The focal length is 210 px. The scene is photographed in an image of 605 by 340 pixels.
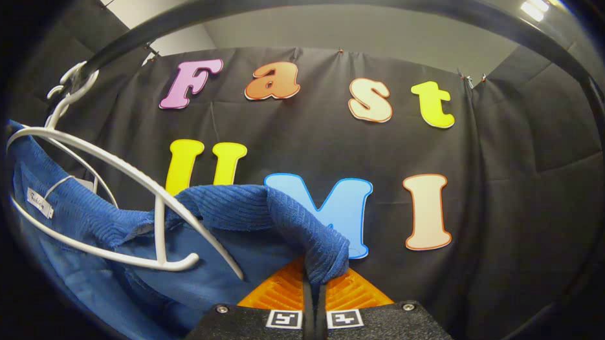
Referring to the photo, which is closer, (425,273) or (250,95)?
(425,273)

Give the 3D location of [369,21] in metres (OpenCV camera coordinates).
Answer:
(0.650, -1.708, 1.498)

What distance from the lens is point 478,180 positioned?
22.32 inches

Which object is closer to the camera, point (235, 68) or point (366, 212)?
point (366, 212)

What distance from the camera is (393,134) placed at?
698mm

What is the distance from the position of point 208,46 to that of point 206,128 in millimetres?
2055

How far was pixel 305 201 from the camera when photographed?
635 millimetres

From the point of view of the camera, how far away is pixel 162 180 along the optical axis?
650 mm

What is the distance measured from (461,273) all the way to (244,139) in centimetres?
96.2

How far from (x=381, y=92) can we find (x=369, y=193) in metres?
0.491

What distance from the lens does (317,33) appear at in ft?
5.849

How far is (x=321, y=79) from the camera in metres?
0.788

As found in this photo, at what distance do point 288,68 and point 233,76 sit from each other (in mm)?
248

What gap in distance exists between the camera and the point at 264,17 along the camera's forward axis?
1.601 meters

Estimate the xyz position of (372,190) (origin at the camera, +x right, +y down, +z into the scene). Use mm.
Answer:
(221, 75, 630)

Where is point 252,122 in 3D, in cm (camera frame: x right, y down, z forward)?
(-18.4, -19.5, 72.4)

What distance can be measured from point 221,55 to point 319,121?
667mm

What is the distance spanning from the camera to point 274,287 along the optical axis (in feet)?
0.308

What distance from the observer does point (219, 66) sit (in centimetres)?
80.4

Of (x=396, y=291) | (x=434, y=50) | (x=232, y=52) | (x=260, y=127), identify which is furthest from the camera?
(x=434, y=50)

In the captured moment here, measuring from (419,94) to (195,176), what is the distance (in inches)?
39.25

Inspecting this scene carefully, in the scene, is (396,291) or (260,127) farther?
(260,127)

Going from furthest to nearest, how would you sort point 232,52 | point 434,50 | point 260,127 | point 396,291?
point 434,50 > point 232,52 > point 260,127 > point 396,291
